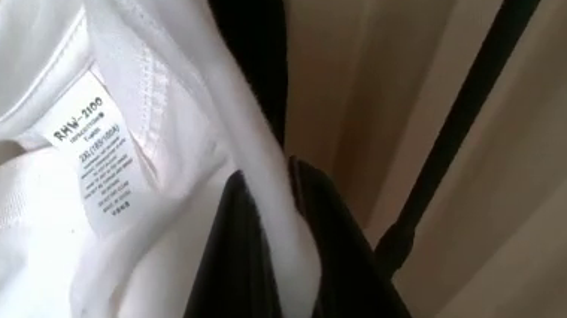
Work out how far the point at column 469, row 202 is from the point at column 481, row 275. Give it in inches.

About 7.9 inches

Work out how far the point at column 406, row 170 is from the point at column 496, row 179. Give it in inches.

About 5.4 inches

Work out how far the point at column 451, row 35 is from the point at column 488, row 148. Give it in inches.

About 7.6 inches

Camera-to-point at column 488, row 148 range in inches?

About 29.4 inches

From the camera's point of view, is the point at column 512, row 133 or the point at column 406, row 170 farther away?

The point at column 406, row 170

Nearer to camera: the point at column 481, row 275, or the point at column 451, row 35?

The point at column 451, row 35

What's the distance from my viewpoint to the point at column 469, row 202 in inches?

About 32.8 inches

